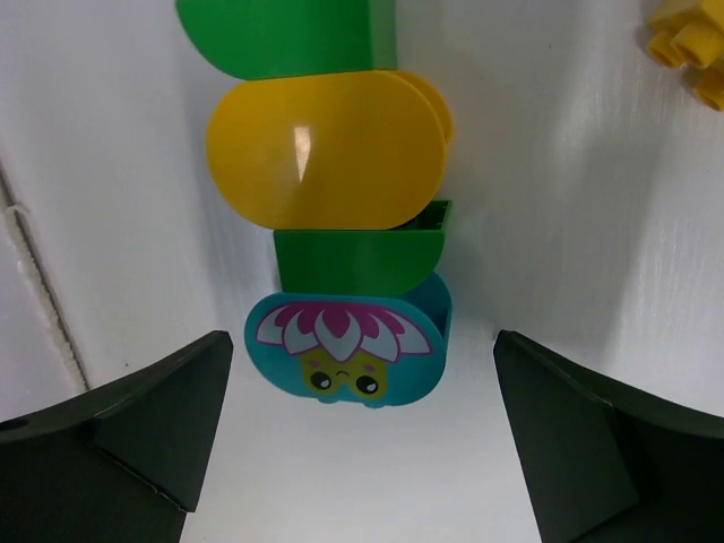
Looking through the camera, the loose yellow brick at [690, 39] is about 90 mm away.
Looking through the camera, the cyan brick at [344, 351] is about 132 mm away.
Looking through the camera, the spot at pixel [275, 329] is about 135 mm away.
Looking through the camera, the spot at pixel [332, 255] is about 119 mm away.
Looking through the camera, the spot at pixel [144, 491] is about 90 mm away.
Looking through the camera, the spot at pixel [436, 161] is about 103 mm away.
